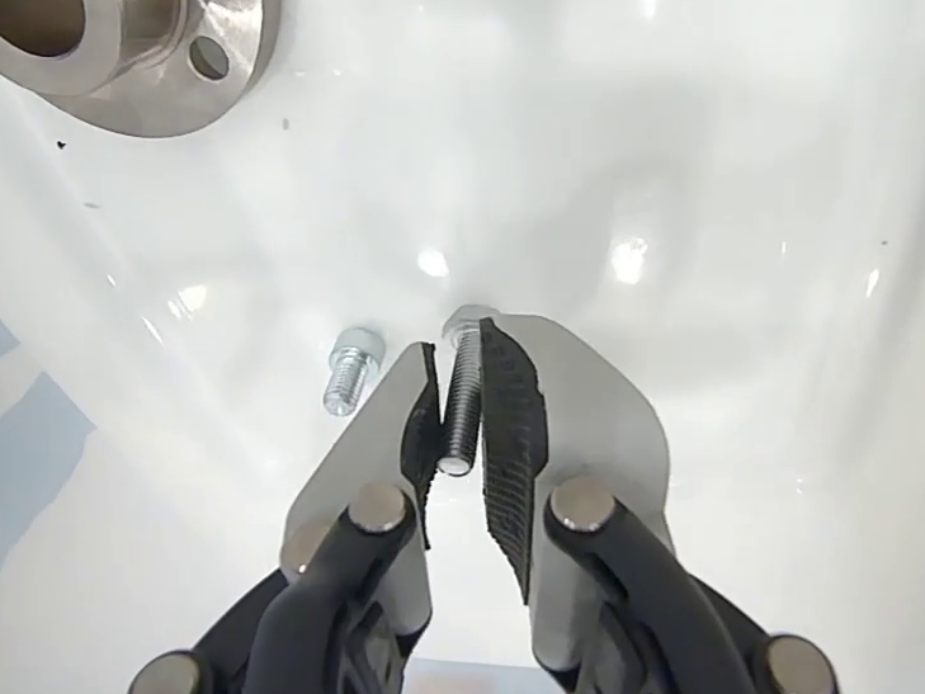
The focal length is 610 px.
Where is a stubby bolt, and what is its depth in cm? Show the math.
Location: (355, 355)
Edge pixels: (328, 413), (370, 330)
Apparent span = √((370 − 328)² + (413 − 330)²) = 93 px
Physical span ≈ 2.3 cm
Distance = focal length × physical span / apparent span = 610 × 2.3 / 93 = 15.1 cm
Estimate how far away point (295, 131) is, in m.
0.115
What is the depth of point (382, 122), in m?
0.112
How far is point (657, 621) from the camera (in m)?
0.072
